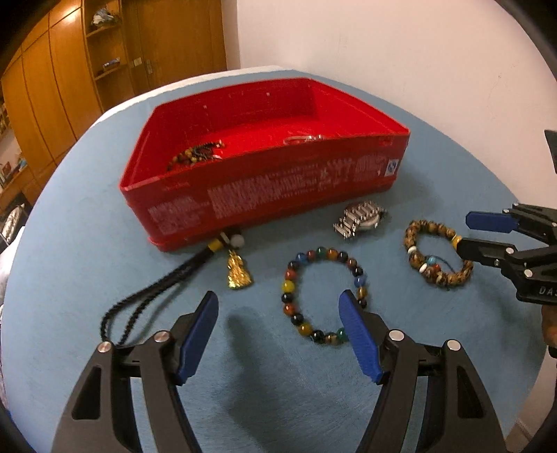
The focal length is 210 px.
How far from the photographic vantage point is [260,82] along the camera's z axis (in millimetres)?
267

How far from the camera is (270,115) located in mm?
313

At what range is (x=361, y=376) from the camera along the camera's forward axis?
9.9cm

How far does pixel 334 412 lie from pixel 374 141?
0.191 m

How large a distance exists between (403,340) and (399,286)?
80mm

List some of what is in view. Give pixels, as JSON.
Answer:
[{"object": "multicoloured bracelet", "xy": [324, 296]}]

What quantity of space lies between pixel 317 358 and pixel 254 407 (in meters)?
0.047

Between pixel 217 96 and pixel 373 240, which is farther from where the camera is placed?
pixel 217 96

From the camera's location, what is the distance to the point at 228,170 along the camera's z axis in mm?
126

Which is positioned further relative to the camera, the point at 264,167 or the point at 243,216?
the point at 243,216

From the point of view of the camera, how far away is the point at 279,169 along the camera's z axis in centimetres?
13.9

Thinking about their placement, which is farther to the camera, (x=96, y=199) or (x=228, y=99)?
(x=228, y=99)

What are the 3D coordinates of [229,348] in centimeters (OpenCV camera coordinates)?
(-2.9, 6.7, 11.4)

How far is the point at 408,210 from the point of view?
0.182m

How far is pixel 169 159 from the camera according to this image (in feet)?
0.816

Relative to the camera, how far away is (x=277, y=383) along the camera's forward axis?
10.0 cm

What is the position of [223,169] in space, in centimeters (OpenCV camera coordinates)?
(-3.4, -4.1, 12.4)

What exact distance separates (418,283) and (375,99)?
55.1 cm
